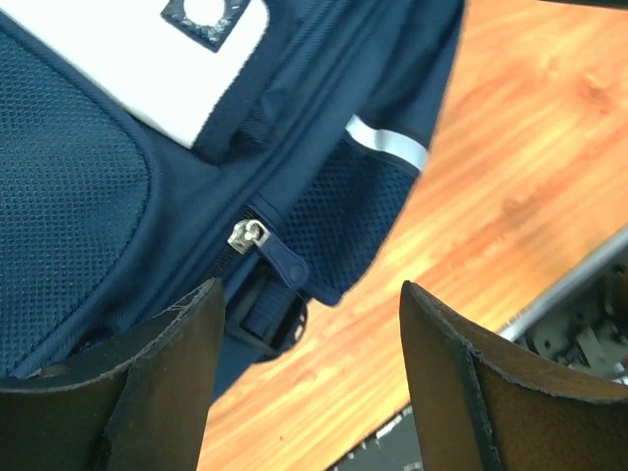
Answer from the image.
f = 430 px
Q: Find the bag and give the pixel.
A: (15, 196)
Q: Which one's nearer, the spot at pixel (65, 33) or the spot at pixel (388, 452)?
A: The spot at pixel (65, 33).
